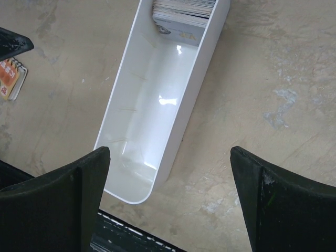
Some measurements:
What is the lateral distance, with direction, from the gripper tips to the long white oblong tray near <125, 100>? 7.0 cm to the left.
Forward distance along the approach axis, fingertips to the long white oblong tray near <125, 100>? 15.3 cm from the fingertips.
